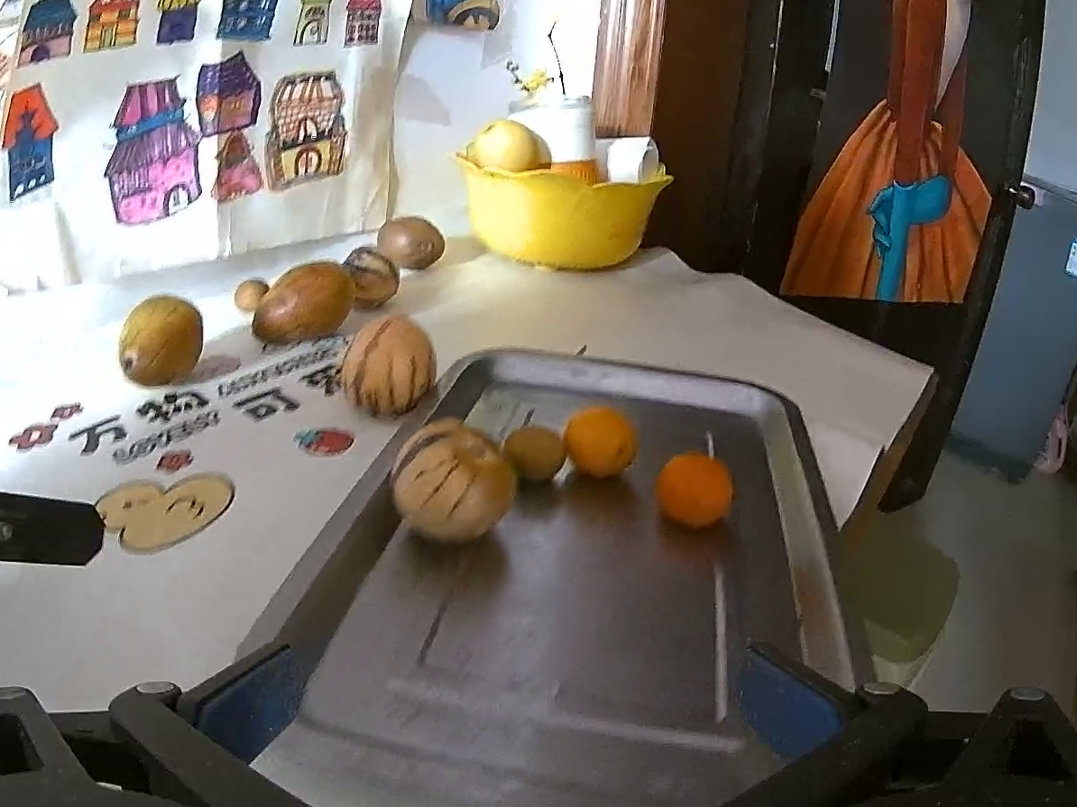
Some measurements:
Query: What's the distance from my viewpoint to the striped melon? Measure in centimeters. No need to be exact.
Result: About 25 cm from the camera.
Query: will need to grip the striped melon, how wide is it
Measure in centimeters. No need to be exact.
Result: It measures about 5 cm.
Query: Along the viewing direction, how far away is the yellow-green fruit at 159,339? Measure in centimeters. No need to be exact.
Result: Somewhere near 34 cm.
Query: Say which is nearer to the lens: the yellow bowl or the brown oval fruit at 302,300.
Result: Closer: the brown oval fruit
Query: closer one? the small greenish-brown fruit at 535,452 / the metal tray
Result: It's the small greenish-brown fruit.
